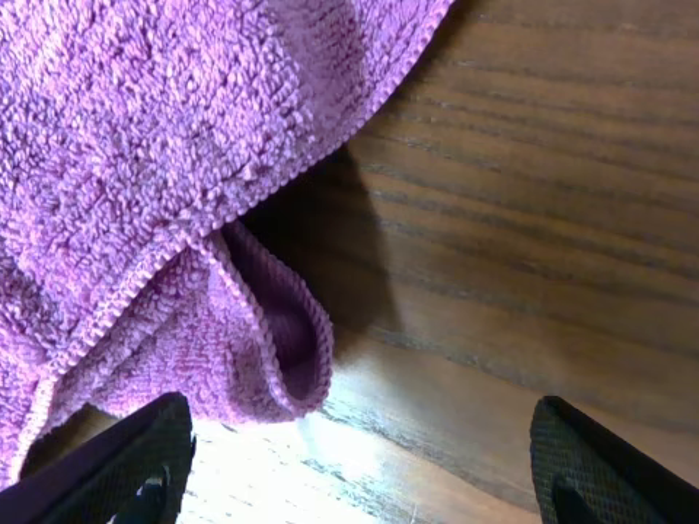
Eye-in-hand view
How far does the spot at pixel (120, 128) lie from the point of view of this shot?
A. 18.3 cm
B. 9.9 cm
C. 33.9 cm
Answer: B. 9.9 cm
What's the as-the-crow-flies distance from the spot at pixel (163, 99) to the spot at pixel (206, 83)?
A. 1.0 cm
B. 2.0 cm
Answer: A. 1.0 cm
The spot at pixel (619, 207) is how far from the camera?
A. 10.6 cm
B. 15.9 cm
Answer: A. 10.6 cm
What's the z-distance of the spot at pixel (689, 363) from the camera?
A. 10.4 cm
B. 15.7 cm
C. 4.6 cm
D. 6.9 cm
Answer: A. 10.4 cm
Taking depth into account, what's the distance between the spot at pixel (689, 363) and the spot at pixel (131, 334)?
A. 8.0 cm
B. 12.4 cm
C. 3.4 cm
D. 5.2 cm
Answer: B. 12.4 cm
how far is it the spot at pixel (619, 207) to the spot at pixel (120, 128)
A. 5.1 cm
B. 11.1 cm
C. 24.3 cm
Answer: B. 11.1 cm
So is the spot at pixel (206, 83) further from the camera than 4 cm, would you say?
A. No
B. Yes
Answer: B. Yes
